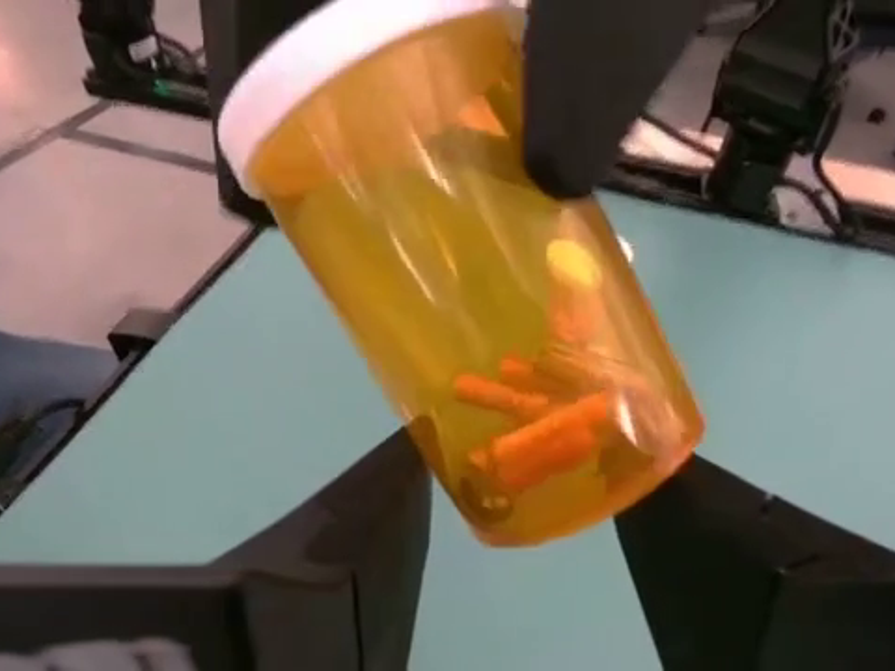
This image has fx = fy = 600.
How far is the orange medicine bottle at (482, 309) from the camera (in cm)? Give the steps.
True size ~ 6.4 cm
Edges: (368, 56), (582, 528)
Size in pixels = sqrt((582 - 368)**2 + (528 - 56)**2) = 518 px
Depth = focal length * true size / size in pixels = 600 * 6.4 / 518 = 7.4 cm
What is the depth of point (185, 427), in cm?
33.5
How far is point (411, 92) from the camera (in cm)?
7.0
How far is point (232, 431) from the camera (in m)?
0.337
